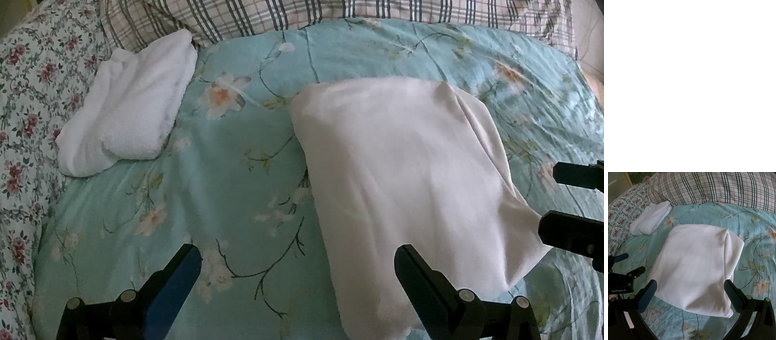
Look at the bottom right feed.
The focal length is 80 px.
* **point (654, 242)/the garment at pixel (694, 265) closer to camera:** garment at pixel (694, 265)
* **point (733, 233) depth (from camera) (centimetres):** 23.0
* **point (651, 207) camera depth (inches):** 22.3
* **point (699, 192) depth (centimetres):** 37.0
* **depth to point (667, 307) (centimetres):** 18.3
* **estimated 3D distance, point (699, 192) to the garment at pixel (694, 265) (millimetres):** 448
